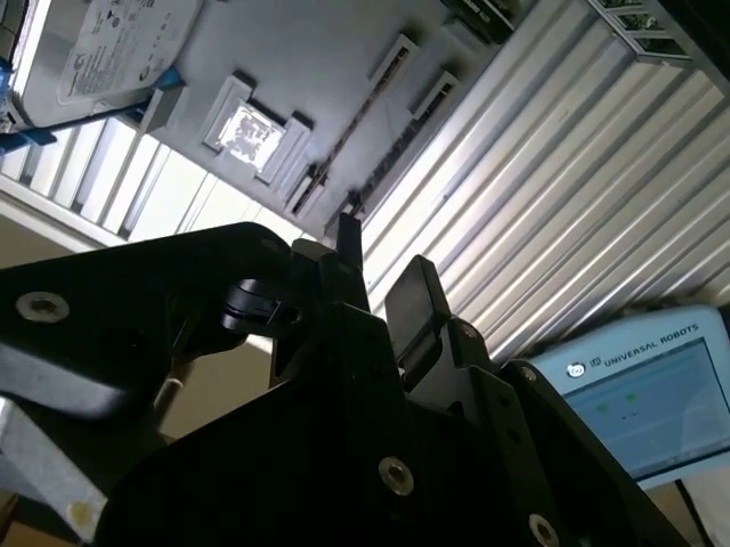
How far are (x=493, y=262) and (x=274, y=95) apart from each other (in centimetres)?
22.0

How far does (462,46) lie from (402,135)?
7.0cm

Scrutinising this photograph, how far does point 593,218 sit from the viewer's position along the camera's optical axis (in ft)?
1.198

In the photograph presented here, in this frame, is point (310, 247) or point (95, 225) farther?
point (95, 225)

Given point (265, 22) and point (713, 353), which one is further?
point (713, 353)

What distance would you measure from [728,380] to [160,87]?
1.705 feet

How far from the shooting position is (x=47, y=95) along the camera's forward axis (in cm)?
19.3

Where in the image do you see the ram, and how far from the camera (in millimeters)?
(353, 120), 321 millimeters

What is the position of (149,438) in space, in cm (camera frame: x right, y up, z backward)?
(-3.2, -2.5, -6.7)

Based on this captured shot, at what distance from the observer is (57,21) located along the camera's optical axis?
0.173 m

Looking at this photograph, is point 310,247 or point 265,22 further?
point 265,22

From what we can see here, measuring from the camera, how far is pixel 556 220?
0.366 m

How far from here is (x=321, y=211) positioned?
353 millimetres

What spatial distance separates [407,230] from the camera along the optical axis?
1.216 ft

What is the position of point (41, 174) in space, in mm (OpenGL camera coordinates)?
(-252, 77, -349)

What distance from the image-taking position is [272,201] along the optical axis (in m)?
0.349

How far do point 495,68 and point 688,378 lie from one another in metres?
0.330

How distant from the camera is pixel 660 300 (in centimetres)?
40.4
